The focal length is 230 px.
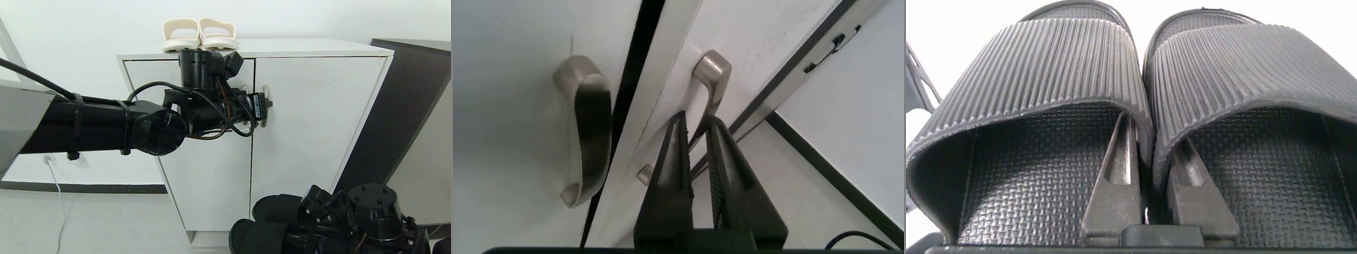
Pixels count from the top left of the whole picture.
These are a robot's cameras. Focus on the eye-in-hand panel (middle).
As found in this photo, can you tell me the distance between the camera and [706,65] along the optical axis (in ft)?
0.339

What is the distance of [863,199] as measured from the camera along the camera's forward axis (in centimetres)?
81.4

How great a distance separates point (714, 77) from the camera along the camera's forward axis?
10.3cm

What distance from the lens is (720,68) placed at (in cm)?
10.3
